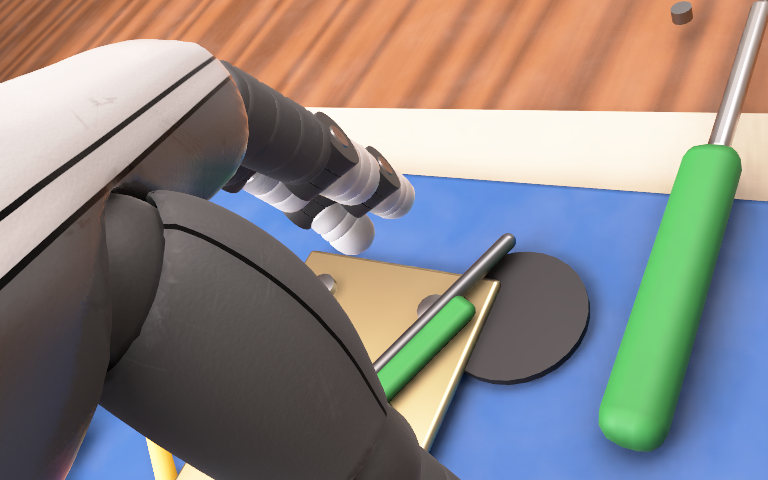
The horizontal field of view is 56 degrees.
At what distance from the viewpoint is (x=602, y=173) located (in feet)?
1.315

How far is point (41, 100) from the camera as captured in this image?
0.087 metres

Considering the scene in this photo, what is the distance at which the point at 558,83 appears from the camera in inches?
18.37

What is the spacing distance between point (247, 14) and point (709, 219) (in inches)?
21.29

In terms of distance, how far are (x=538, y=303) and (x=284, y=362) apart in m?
0.258

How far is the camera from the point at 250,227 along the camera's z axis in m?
0.093

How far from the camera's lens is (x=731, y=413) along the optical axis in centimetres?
27.3

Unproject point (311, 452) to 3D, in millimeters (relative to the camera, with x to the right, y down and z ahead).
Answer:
(-9, 27, 93)

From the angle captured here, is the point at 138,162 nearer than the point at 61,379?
No

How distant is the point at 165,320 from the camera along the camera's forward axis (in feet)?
0.267

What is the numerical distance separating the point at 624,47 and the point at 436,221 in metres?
0.179

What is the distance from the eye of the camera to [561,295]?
0.330m

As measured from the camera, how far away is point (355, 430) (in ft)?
0.317

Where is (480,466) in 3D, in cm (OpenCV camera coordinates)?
(4.0, 9.4, 30.0)

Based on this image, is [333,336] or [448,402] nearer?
[333,336]

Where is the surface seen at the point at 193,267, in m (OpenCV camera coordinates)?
(-0.022, 0.003, 0.083)

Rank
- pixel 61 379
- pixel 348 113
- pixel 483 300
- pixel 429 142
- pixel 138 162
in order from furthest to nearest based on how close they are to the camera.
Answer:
pixel 348 113, pixel 429 142, pixel 483 300, pixel 138 162, pixel 61 379

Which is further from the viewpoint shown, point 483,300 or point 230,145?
point 483,300

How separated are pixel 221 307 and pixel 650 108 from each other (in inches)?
15.26

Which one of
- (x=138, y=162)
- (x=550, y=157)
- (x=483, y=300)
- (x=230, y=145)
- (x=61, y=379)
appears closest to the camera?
(x=61, y=379)

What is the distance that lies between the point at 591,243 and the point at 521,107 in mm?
148

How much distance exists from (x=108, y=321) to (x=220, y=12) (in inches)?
28.66

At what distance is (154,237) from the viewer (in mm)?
85
